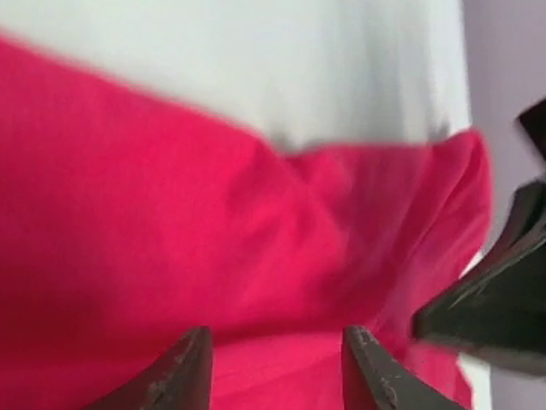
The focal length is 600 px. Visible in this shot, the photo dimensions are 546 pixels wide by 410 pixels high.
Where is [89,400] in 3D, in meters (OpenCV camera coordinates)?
(-0.047, 0.049, 0.148)

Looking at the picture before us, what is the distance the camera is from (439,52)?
470 millimetres

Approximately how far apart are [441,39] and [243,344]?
1.160 ft

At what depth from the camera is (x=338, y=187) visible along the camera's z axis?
27.5 cm

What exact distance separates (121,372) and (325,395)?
0.124 m

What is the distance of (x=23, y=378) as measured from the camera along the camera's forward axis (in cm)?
13.4

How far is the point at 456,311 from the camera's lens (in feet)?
0.798

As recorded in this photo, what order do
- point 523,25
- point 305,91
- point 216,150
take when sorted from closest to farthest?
point 216,150 → point 305,91 → point 523,25

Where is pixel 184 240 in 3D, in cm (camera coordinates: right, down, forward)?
(-2.8, 1.1, 18.6)

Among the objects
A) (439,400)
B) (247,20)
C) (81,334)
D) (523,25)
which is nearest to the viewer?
(439,400)

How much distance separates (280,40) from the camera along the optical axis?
0.843 feet

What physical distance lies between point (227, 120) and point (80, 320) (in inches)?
3.85

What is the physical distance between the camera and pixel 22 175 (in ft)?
0.454

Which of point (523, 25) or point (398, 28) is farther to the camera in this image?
point (523, 25)

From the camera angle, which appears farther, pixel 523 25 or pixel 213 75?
pixel 523 25

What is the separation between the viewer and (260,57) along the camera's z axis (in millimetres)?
243

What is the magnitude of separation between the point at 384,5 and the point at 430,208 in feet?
0.413

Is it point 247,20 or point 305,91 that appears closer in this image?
point 247,20

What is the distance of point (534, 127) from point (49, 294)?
0.891ft

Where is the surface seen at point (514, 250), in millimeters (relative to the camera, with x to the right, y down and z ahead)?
(108, 20, 264)

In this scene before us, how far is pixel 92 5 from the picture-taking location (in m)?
0.169

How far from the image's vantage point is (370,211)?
314 mm

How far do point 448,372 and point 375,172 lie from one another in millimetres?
171
